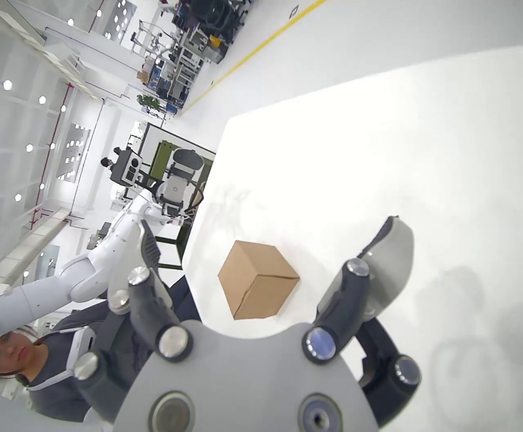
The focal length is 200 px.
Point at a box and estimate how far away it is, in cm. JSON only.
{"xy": [256, 278], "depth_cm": 25.9}
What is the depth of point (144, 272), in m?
0.079
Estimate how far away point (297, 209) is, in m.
0.339
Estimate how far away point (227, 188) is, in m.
0.576
